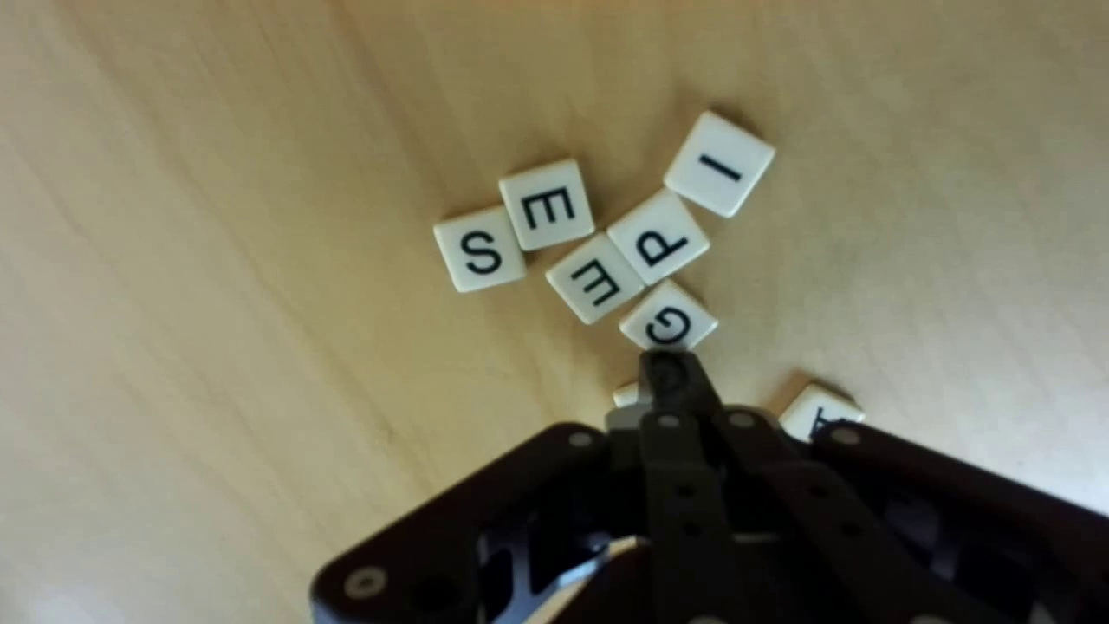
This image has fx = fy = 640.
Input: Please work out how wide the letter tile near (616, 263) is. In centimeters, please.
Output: 1.8 cm
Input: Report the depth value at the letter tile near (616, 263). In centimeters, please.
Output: 15.6 cm
